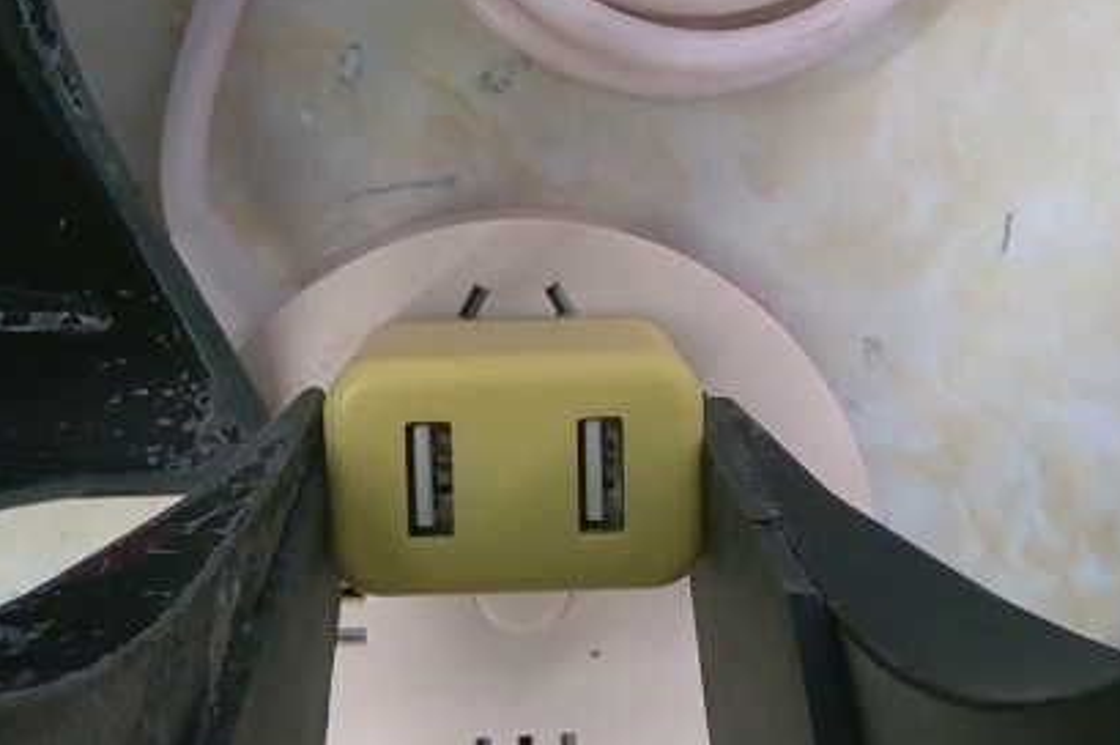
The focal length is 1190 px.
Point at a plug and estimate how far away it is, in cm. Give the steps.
Pixel: (510, 425)
Edges: (327, 456), (699, 456)
Apparent size = 699 - 327 = 372 px
Real size ≈ 3.9 cm
Depth = focal length · real size / apparent size = 1190 · 3.9 / 372 = 12.5 cm
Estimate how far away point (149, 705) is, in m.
0.067
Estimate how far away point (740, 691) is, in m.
0.107
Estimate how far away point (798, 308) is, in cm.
20.3
